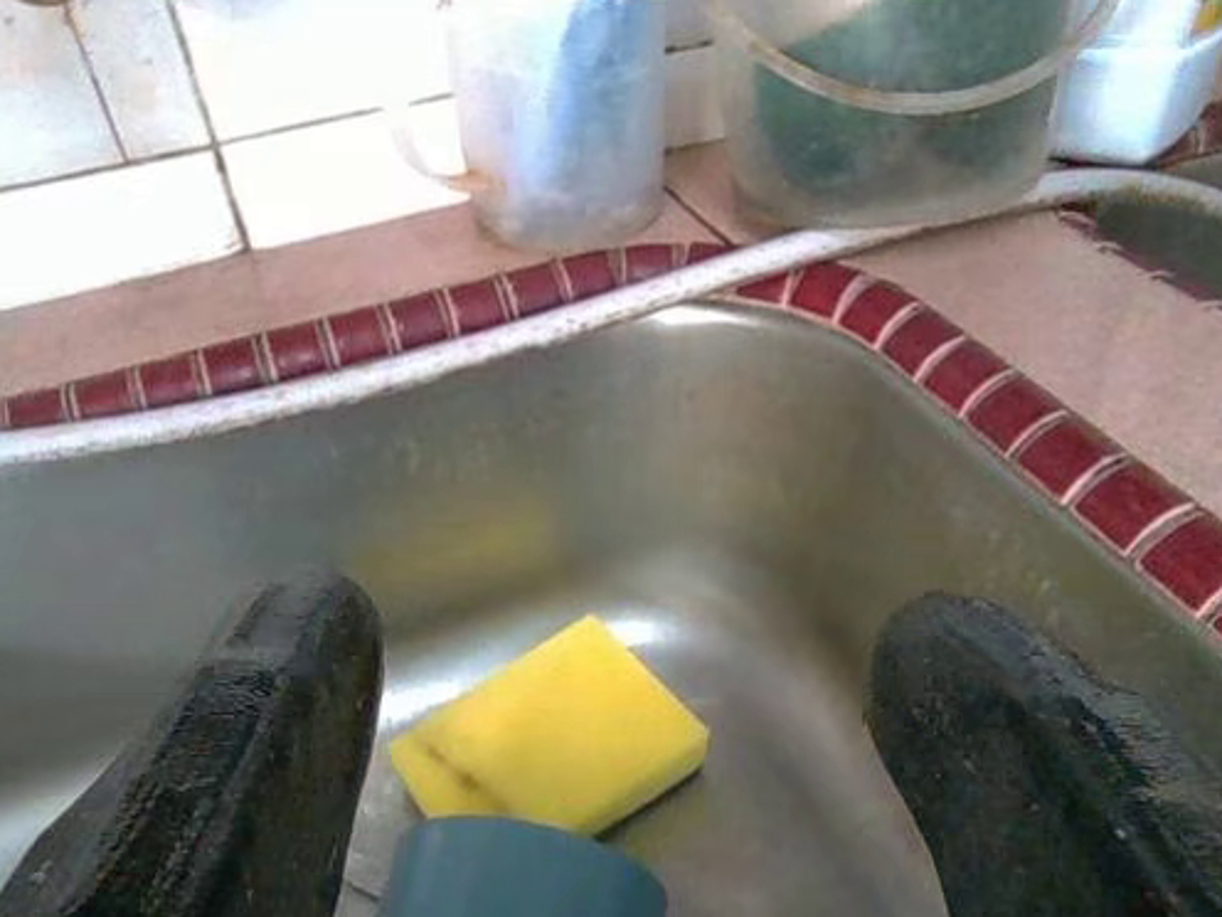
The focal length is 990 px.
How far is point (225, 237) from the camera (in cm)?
35.2
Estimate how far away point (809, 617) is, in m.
0.35
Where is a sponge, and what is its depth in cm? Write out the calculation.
Location: (575, 735)
Edges: (502, 672), (602, 830)
Size in the image = √((602 - 502)² + (830 - 672)²) = 187 px
Real size ≈ 6.9 cm
Depth = focal length × real size / size in the image = 990 × 6.9 / 187 = 36.5 cm
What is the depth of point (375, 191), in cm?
35.6
